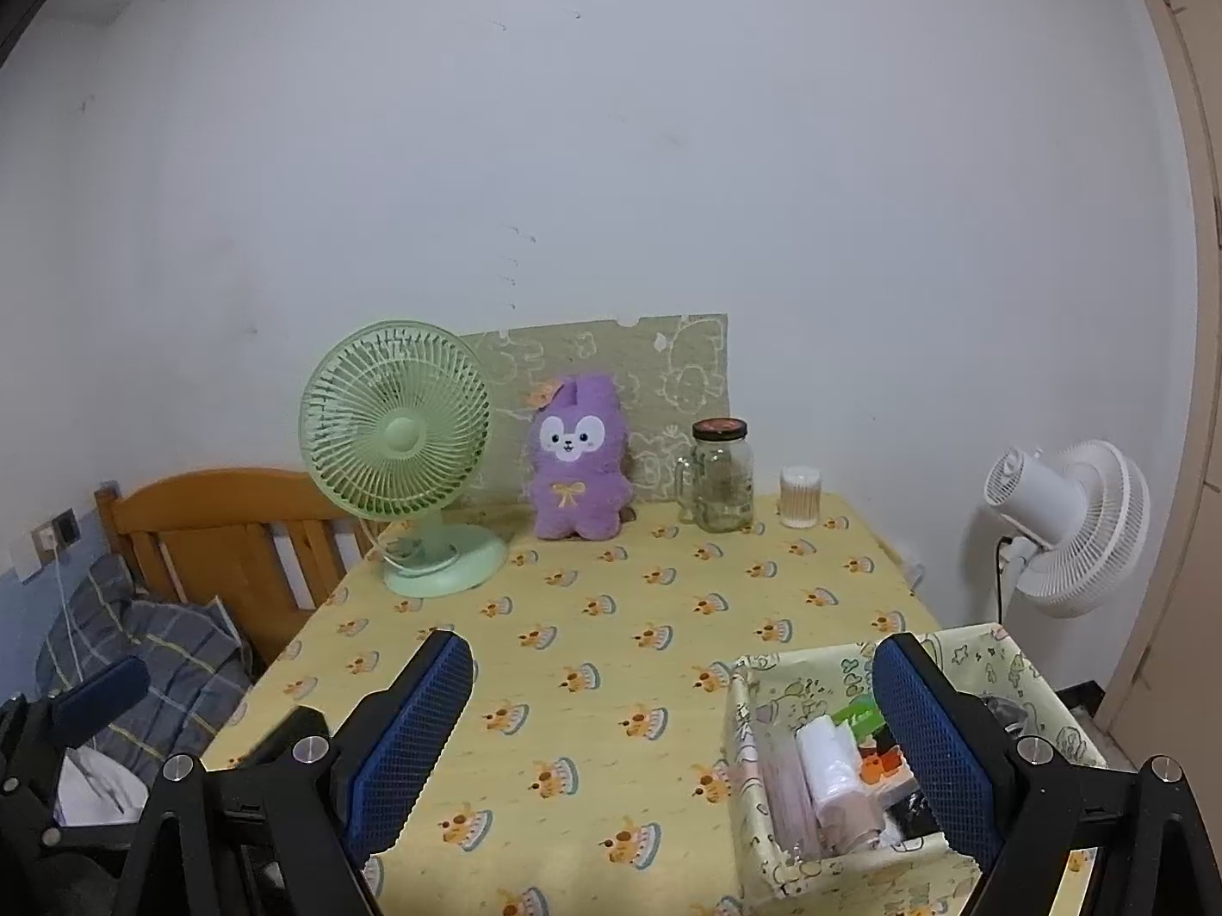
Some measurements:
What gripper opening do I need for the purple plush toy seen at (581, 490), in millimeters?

120 millimeters

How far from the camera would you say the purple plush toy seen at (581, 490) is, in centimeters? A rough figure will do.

68 centimeters

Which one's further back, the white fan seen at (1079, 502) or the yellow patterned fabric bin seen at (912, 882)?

The white fan

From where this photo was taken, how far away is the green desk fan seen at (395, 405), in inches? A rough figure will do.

19 inches

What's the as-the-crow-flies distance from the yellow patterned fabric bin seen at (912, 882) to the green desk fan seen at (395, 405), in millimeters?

556 millimeters

